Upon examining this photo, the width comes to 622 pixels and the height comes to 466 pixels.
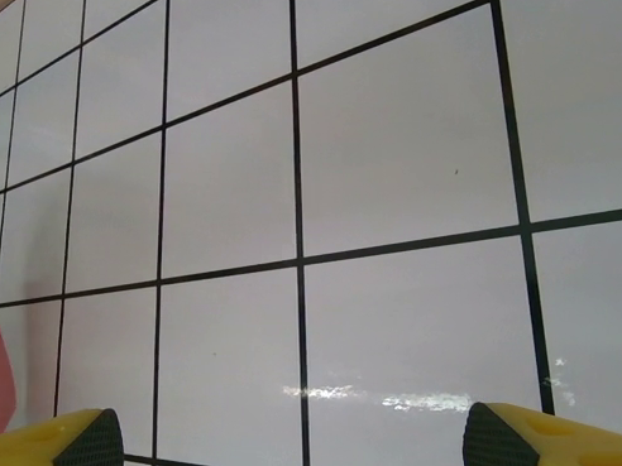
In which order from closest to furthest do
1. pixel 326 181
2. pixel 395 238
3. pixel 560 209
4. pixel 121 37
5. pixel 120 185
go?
pixel 560 209 → pixel 395 238 → pixel 326 181 → pixel 120 185 → pixel 121 37

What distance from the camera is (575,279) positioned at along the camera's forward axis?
17.8 cm

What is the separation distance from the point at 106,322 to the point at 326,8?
226 millimetres

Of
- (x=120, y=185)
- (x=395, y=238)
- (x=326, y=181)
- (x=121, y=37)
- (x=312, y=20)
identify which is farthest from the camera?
(x=121, y=37)

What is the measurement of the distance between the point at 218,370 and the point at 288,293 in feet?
0.19

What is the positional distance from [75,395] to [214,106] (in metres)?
0.21

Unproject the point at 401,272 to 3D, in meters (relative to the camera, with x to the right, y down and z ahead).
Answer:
(0.038, 0.017, 0.212)

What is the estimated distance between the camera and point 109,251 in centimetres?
32.1

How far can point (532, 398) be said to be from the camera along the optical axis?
0.18m

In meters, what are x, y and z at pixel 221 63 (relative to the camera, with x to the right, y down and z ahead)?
(-0.053, -0.100, 0.296)

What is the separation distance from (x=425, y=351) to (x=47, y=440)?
0.509 ft

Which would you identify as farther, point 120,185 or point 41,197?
point 41,197

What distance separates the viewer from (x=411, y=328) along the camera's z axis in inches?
8.09

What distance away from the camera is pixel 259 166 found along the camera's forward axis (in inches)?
10.44

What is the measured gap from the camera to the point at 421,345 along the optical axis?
20.2cm

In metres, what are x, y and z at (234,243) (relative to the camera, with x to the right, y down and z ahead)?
(-0.041, 0.005, 0.265)

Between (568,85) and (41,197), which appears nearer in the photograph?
(568,85)

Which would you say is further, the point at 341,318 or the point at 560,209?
the point at 341,318

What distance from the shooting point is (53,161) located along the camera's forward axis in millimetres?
379

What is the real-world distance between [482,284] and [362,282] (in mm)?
51

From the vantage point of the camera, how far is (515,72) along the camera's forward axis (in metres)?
0.20

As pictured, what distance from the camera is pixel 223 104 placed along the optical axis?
28.9cm

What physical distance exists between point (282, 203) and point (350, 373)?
0.294 ft
